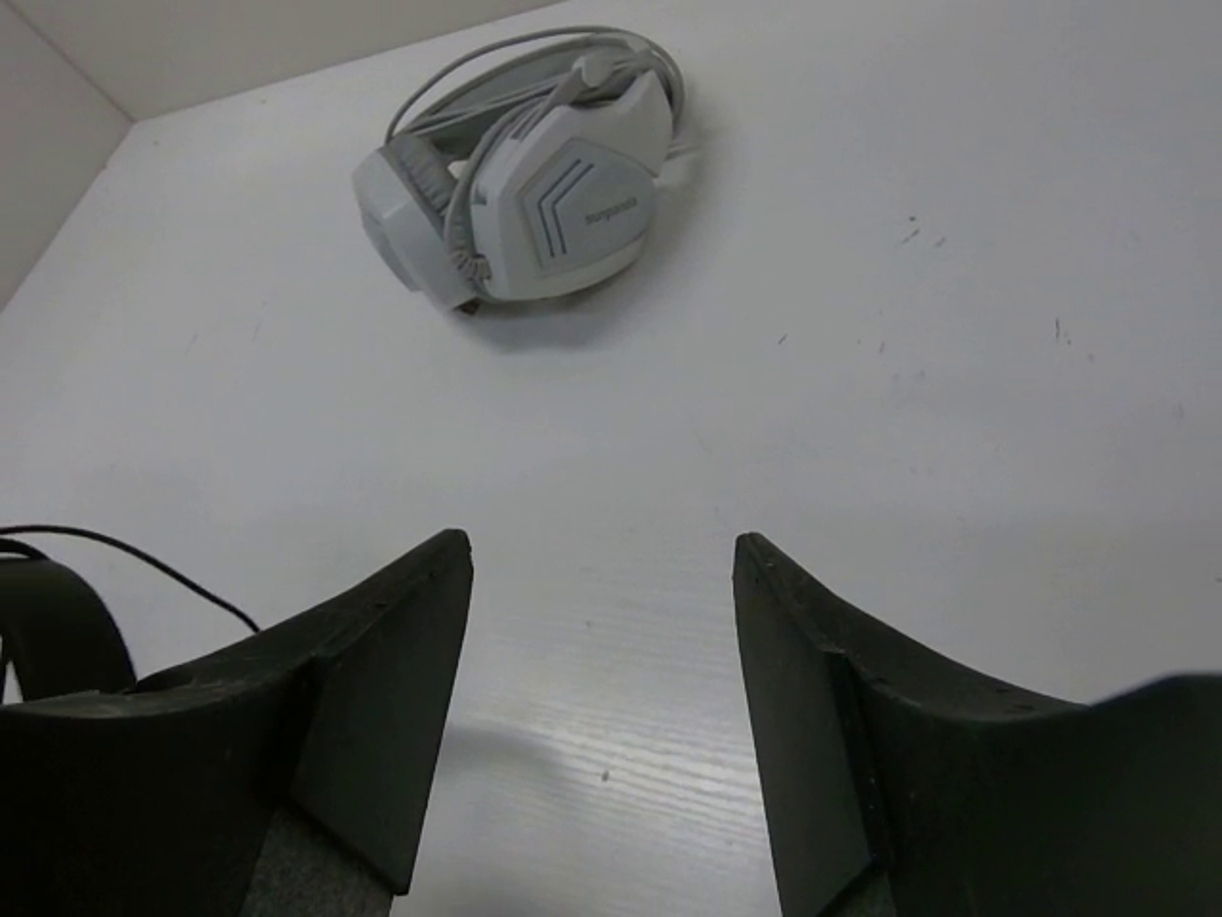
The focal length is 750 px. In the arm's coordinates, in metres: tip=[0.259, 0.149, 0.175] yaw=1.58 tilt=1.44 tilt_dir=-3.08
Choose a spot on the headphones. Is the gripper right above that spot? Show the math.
Headphones: at (562, 132)
Spot straight below the gripper: (784, 721)
Offset right in the picture ≈ -0.056 m
Offset up in the picture ≈ 0.251 m
Picture right, in the arm's axes = (cos(yaw), sin(yaw)) = (cos(1.58), sin(1.58)) = (-0.009, 1.000)
Picture up, in the arm's axes = (-sin(yaw), cos(yaw)) = (-1.000, -0.009)
Move = offset right × picture right + offset up × picture up = -0.056 × (-0.009, 1.000) + 0.251 × (-1.000, -0.009) = (-0.250, -0.058) m
New position = tip + move = (0.259, 0.149) + (-0.250, -0.058) = (0.009, 0.091) m
Length of the move = √((-0.250)² + (-0.058)²) = 0.257 m
Lined up (within 0.02 m)? 0.257 ≥ 0.02, so no
